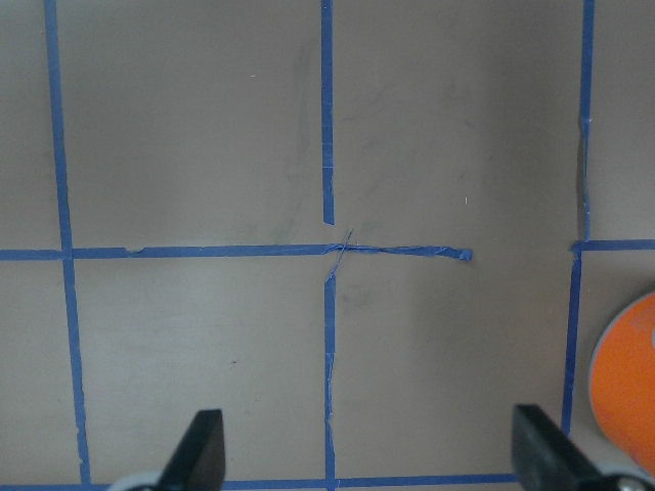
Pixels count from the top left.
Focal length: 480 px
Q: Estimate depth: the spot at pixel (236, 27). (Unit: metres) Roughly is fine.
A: About 0.42 metres from the camera.
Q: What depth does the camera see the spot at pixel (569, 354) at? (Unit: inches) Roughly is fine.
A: Approximately 18 inches.
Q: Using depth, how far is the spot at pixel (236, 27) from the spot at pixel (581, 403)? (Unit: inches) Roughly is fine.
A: That's roughly 19 inches.
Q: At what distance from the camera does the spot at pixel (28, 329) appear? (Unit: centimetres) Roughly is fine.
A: Estimated at 45 centimetres.
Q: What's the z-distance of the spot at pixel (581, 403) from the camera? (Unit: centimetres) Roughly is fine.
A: The camera is 47 centimetres from the spot at pixel (581, 403).
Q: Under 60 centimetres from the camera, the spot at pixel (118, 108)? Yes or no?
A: yes
